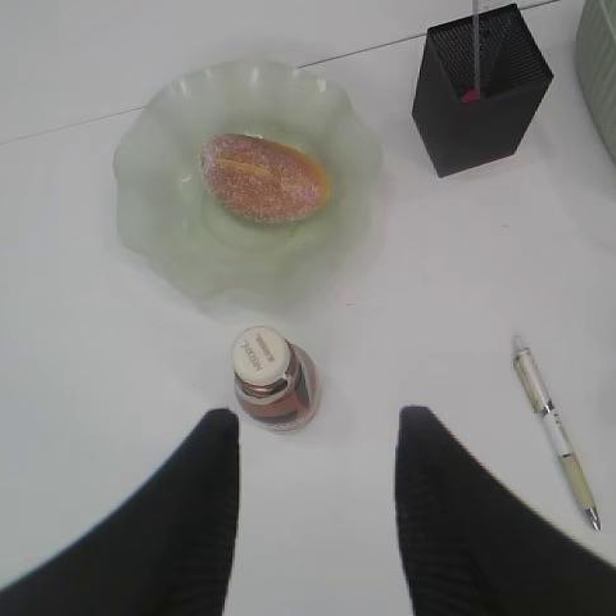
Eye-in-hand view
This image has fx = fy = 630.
Q: If the camera turned toward the pen holder near (466, 135) and badly overshot, from which edge of the view would the pen holder near (466, 135) leave, left or right?
A: Left.
Q: Does the left side of the frame lie nearer to the pen holder near (466, 135) than the right side does?
A: No.
